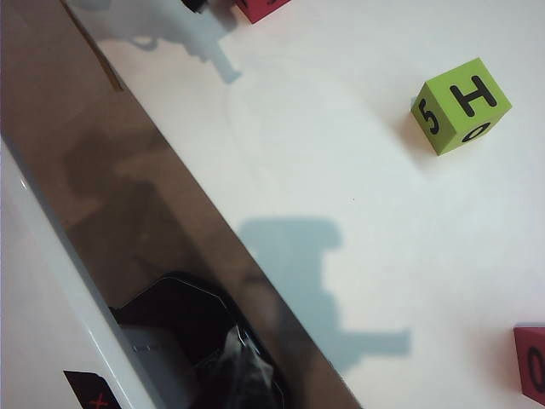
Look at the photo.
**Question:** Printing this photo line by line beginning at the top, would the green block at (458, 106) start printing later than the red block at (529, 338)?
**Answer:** no

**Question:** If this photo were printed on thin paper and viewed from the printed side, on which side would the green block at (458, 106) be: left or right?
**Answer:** right

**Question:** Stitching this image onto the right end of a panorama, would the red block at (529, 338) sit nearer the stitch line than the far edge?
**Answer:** no

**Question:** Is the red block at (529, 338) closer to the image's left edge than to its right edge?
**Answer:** no

